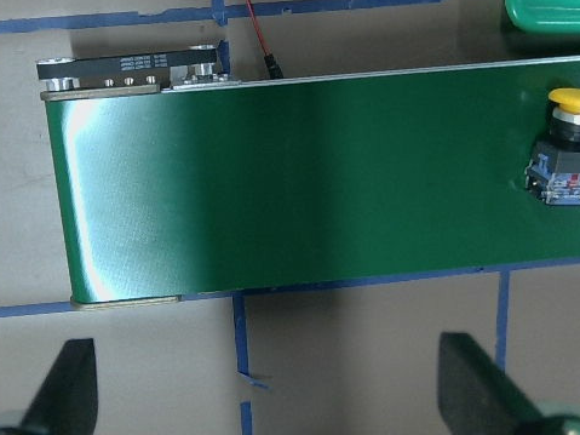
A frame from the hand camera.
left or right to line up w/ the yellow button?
Right
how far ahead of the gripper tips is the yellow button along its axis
233 mm
